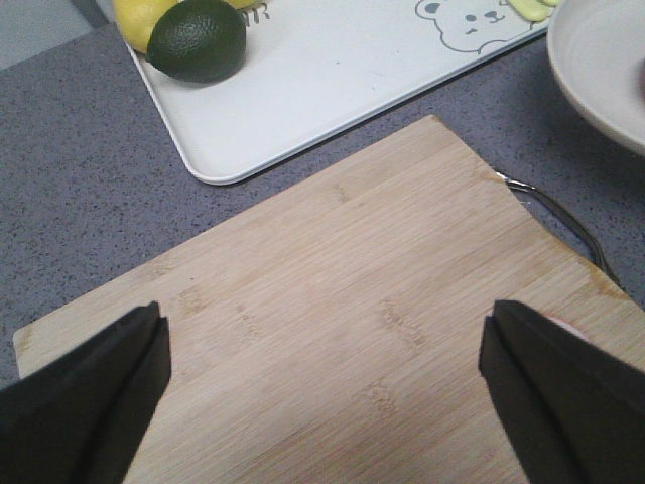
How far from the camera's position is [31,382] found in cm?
7.5

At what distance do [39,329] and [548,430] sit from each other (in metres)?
0.319

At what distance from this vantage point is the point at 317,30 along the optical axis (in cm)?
47.7

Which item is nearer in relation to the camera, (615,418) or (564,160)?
(615,418)

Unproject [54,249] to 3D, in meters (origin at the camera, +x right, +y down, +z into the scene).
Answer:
(-0.201, 0.022, 0.373)

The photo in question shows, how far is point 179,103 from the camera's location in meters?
0.444

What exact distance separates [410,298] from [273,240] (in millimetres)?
99

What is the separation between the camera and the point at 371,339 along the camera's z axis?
28.8 cm

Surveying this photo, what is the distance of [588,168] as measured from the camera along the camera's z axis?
1.156ft

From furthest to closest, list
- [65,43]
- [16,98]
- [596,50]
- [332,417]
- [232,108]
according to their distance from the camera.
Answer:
[65,43] → [16,98] → [232,108] → [596,50] → [332,417]

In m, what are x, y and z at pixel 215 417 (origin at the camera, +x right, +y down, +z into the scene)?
(-0.060, 0.109, 0.273)

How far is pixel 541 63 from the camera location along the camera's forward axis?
0.417 m

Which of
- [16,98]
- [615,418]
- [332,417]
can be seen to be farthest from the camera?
[16,98]

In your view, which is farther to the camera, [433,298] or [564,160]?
[564,160]

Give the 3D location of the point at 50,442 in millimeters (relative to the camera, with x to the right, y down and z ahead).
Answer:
(-39, 32, 71)

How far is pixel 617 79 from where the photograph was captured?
359 mm

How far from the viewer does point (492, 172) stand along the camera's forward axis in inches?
13.47

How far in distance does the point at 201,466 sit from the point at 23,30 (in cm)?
46.3

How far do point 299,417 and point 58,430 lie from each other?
0.212 m

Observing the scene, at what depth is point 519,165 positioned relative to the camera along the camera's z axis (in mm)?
362

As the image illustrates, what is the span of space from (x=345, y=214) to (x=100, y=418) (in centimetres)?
26.3

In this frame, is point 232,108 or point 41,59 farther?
point 41,59

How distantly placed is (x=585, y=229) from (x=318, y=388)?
198mm
